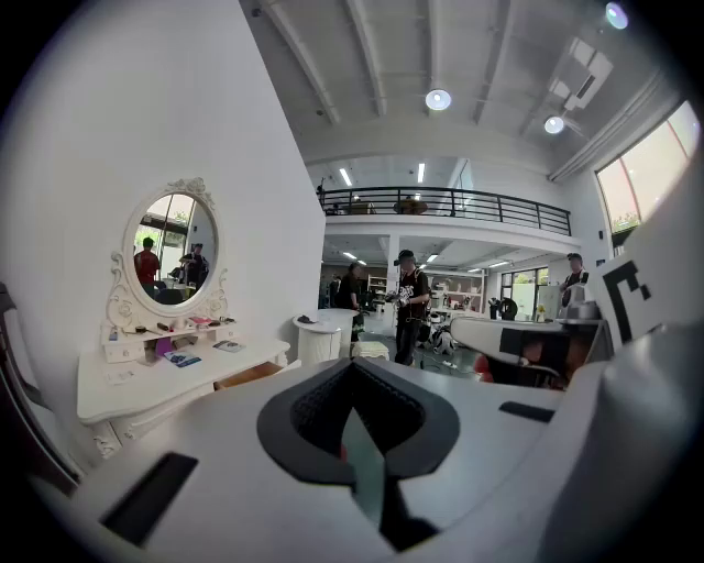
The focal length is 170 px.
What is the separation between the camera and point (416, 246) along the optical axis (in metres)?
4.523

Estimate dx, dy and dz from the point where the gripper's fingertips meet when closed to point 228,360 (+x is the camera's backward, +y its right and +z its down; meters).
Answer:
(-0.475, -0.540, 0.299)

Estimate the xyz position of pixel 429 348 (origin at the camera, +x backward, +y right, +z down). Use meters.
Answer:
(-2.910, 1.537, 1.334)

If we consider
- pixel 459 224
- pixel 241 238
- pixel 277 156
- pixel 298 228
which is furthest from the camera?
pixel 459 224

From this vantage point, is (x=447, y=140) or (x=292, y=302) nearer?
(x=292, y=302)

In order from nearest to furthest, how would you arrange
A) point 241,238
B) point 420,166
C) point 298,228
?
point 241,238 → point 298,228 → point 420,166

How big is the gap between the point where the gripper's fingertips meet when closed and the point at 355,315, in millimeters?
2066

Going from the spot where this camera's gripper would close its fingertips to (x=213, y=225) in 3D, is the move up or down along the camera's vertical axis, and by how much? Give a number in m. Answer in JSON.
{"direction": "up", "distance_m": 0.358}

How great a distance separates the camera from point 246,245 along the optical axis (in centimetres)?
101.1

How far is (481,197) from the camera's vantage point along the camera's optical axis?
3.218m

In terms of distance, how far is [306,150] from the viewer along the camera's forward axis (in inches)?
166.28

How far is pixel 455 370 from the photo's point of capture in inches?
81.72

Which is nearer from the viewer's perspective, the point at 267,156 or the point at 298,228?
the point at 267,156

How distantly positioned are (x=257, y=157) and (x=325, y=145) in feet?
14.318

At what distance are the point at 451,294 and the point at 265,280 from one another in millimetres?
3823

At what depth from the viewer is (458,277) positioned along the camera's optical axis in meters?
3.483

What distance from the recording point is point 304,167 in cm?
154.9

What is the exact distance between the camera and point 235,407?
50mm

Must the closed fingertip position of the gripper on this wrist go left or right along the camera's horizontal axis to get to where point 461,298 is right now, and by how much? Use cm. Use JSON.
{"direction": "right", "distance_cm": 263.0}

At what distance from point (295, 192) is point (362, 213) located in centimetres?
283.2

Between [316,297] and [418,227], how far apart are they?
2767mm

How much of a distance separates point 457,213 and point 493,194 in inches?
44.52

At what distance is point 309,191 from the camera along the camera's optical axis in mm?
1739

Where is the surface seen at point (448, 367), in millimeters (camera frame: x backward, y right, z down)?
(-2166, 1509, 1366)

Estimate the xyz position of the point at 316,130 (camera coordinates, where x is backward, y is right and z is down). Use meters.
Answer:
(-3.874, -1.007, -4.428)

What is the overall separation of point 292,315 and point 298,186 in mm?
1318

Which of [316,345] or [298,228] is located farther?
[298,228]
